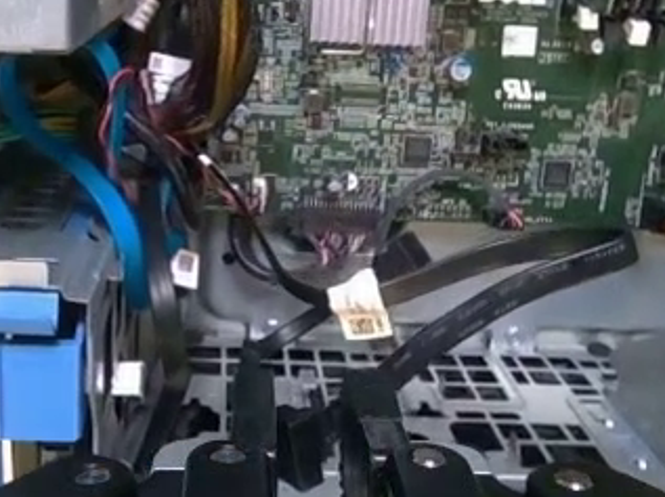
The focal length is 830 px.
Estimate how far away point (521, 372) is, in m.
0.34
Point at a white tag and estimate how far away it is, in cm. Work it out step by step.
Position in the image: (357, 300)
Opposite edges: (349, 280), (367, 338)
Span in pixels = √((367 - 349)² + (338 - 280)²) = 61 px
Real span ≈ 1.6 cm
Distance = focal length · real span / span in pixels = 830 · 1.6 / 61 = 21.8 cm
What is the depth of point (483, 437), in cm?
29.6
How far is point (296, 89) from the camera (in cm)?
32.0
